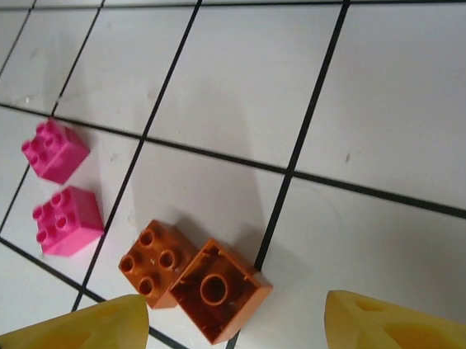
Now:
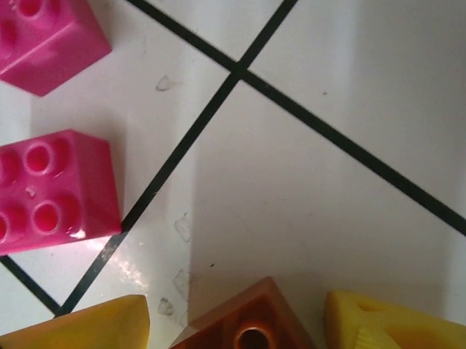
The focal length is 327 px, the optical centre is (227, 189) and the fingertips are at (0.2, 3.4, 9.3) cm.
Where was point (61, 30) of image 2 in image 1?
[63, 147]
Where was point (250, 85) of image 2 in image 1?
[149, 141]
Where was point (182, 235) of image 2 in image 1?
[132, 223]
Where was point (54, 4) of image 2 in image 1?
[59, 139]
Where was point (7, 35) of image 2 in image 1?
[43, 158]
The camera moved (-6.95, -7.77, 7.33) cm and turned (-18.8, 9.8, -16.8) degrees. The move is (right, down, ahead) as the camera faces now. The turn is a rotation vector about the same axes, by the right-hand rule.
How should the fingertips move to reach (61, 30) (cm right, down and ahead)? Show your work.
Same point in image 1: (63, 147)
Lens distortion: small
With the camera's turn undone = (63, 147) rotated by (18.8, -9.8, 16.8) degrees = (-1, -53)
Disparity in y = -53 - 30 = -83 px
Pixels from centre = -53 - 189 = -242 px
Depth = (focal length * move down - pixels from centre * move ahead) / disparity = (327 * (-7.77) - (-242) * 7.33) / (-83) = (-2540.79 - (-1773.86)) / (-83) = -766.93 / (-83) = 9.2 cm
Right of the camera = (x - centre x) * depth / focal length = (61 - 227) * 9.2 / 327 = -4.7 cm
Down from the camera = (y - centre y) * depth / focal length = (30 - 189) * 9.2 / 327 = -4.5 cm
From the fingertips = (right, down, depth) - fingertips = (-4.7, -4.5, 9.2) - (0.2, 3.4, 9.3) = (-4.9, -7.9, -0.1) cm
Is that point where the fingertips would close? no
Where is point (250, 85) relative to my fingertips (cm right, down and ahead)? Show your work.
Same point in image 1: (149, 141)
Lens distortion: small
With the camera's turn undone = (149, 141) rotated by (18.8, -9.8, 16.8) degrees = (111, -19)
Disparity in x = 111 - 250 = -139 px
Pixels from centre = 111 - 227 = -116 px
Depth = (focal length * move right - pixels from centre * move ahead) / disparity = (327 * (-6.95) - (-116) * 7.33) / (-139) = (-2272.65 - (-850.28)) / (-139) = -1422.37 / (-139) = 10.2 cm
Right of the camera = (x - centre x) * depth / focal length = (250 - 227) * 10.2 / 327 = 0.7 cm
Down from the camera = (y - centre y) * depth / focal length = (85 - 189) * 10.2 / 327 = -3.2 cm
From the fingertips = (right, down, depth) - fingertips = (0.7, -3.2, 10.2) - (0.2, 3.4, 9.3) = (0.5, -6.6, 0.9) cm
Is that point where the fingertips would close? no
